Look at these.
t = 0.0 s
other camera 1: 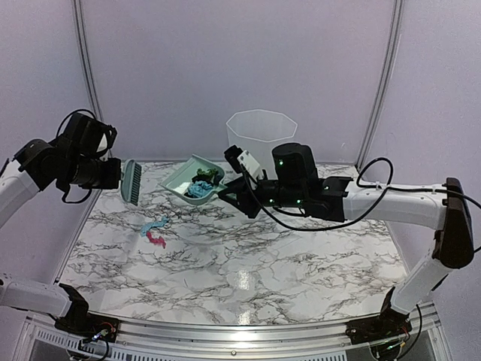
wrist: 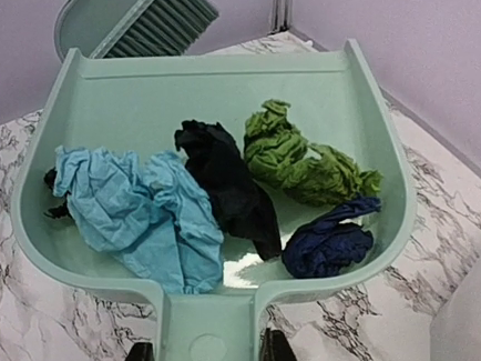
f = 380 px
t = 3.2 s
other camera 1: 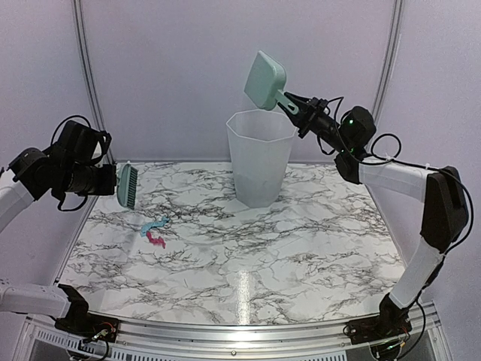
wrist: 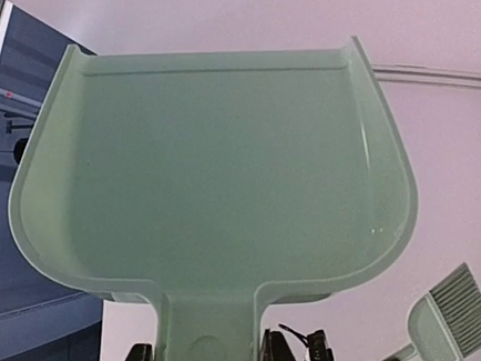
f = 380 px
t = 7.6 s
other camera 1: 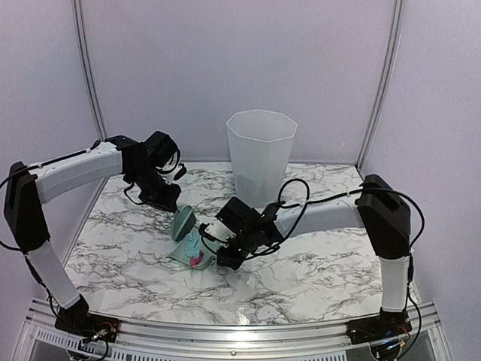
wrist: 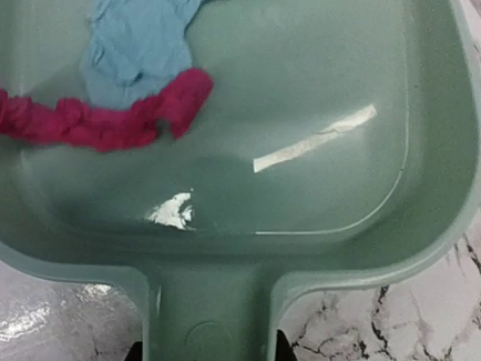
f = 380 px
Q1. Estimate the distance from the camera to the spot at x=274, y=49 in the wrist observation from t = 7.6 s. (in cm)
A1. The spot at x=274, y=49 in the wrist observation from t = 7.6 s lies at roughly 11.0 centimetres from the camera.

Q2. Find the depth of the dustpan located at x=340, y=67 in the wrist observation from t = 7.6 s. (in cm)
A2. The range from the camera to the dustpan located at x=340, y=67 in the wrist observation from t = 7.6 s is 11.1 centimetres.

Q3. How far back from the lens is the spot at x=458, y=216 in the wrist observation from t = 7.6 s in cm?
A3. From where the picture was taken, the spot at x=458, y=216 in the wrist observation from t = 7.6 s is about 8.2 centimetres away.

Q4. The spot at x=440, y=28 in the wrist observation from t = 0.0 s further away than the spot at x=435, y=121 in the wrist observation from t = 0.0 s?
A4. no

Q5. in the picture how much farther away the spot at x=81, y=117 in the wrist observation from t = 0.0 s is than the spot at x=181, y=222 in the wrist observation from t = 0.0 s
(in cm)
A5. Measured from the camera, the spot at x=81, y=117 in the wrist observation from t = 0.0 s sits behind the spot at x=181, y=222 in the wrist observation from t = 0.0 s by 4.6 centimetres.

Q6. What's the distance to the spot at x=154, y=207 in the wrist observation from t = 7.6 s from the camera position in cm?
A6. The range from the camera to the spot at x=154, y=207 in the wrist observation from t = 7.6 s is 10.6 centimetres.

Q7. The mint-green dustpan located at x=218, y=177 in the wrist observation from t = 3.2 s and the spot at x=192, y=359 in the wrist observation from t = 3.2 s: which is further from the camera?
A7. Between the mint-green dustpan located at x=218, y=177 in the wrist observation from t = 3.2 s and the spot at x=192, y=359 in the wrist observation from t = 3.2 s, the one lying at greater depth is the mint-green dustpan located at x=218, y=177 in the wrist observation from t = 3.2 s.

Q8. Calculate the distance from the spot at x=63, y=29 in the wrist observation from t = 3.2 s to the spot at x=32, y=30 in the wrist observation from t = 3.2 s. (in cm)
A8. distance from the spot at x=63, y=29 in the wrist observation from t = 3.2 s to the spot at x=32, y=30 in the wrist observation from t = 3.2 s is roughly 247.6 centimetres

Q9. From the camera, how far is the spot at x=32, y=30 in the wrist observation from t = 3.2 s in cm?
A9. The distance from the camera to the spot at x=32, y=30 in the wrist observation from t = 3.2 s is 261.2 centimetres.

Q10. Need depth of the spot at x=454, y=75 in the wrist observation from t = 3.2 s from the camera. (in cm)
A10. Looking through the camera, the spot at x=454, y=75 in the wrist observation from t = 3.2 s is about 73.2 centimetres away.

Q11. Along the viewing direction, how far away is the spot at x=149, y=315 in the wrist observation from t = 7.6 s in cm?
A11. The spot at x=149, y=315 in the wrist observation from t = 7.6 s has a depth from the camera of 7.7 centimetres.

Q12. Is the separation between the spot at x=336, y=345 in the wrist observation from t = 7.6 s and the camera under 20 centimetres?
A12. yes

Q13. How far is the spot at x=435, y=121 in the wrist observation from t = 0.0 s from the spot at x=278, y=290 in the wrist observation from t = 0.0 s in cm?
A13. In the real scene, the spot at x=435, y=121 in the wrist observation from t = 0.0 s and the spot at x=278, y=290 in the wrist observation from t = 0.0 s are separated by 56.7 centimetres, point to point.

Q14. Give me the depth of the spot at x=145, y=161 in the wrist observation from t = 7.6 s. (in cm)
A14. The z-distance from the camera to the spot at x=145, y=161 in the wrist observation from t = 7.6 s is 10.6 centimetres.

